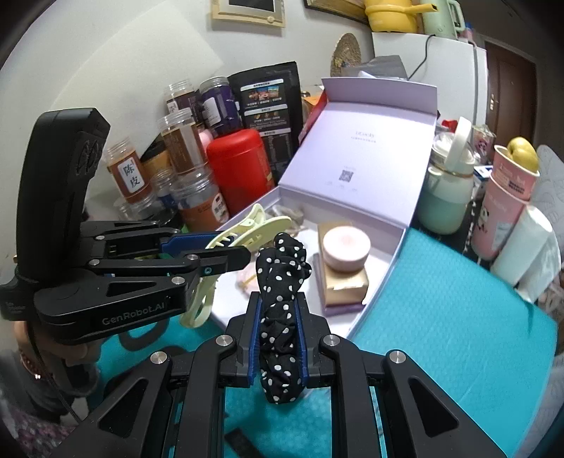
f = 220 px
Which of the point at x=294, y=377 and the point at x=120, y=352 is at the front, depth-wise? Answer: the point at x=294, y=377
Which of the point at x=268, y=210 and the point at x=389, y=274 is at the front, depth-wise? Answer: the point at x=389, y=274
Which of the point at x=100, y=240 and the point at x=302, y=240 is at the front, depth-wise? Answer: the point at x=100, y=240
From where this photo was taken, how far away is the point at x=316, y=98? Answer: 52.6 cm
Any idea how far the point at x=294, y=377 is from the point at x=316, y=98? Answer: 65.8 cm
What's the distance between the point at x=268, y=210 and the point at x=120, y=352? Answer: 33.7 cm
